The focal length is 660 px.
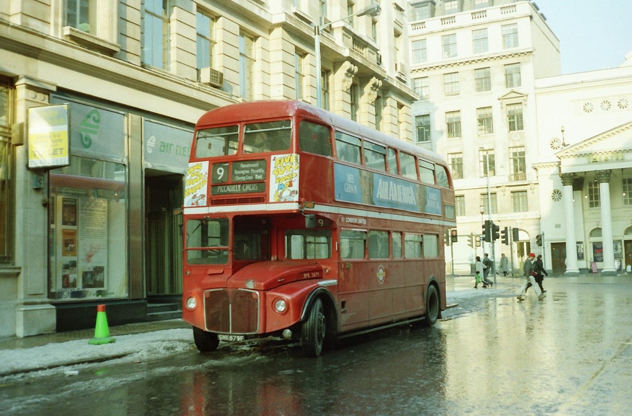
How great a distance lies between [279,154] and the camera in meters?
10.9

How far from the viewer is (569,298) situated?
24.8m

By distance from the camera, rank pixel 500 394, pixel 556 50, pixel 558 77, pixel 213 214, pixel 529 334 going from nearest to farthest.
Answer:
pixel 500 394 < pixel 213 214 < pixel 529 334 < pixel 558 77 < pixel 556 50

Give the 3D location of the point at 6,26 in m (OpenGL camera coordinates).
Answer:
(-6.43, 3.78, -13.79)

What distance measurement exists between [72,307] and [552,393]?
11.0m

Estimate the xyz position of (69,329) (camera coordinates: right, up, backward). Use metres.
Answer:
(-5.48, -2.70, -14.80)

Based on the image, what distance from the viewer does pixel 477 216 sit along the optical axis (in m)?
62.7

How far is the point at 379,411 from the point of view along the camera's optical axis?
686cm

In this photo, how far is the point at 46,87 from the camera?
48.1 feet

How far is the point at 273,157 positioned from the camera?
11.0 m

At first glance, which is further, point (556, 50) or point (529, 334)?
point (556, 50)

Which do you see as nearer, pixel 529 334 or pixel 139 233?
pixel 529 334

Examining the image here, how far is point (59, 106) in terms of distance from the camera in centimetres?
1387

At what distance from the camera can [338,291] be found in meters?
11.7

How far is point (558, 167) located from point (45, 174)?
5243 centimetres

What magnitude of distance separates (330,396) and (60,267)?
9517 millimetres

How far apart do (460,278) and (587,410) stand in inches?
1845

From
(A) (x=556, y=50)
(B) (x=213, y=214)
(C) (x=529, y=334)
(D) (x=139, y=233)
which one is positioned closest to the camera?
(B) (x=213, y=214)

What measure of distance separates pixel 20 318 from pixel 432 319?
9241 millimetres

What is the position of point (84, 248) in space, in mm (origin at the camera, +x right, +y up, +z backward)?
(-5515, -971, -15811)

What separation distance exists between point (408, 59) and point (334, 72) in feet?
33.1

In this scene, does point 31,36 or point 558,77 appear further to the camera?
point 558,77

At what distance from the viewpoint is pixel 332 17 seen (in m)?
27.4
